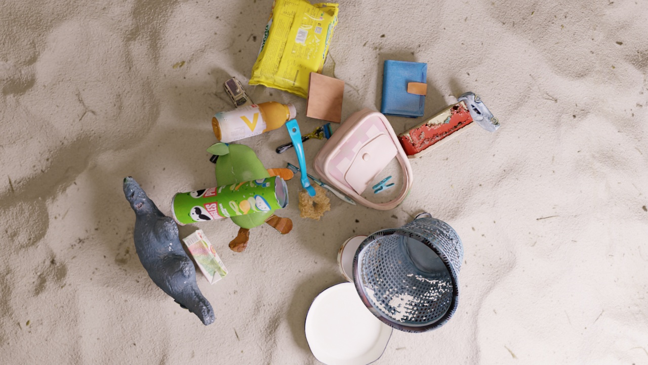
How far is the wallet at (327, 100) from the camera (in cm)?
106.8
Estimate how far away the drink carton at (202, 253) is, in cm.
104.8
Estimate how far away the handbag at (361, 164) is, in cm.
109.0
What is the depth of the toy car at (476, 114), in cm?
112.8
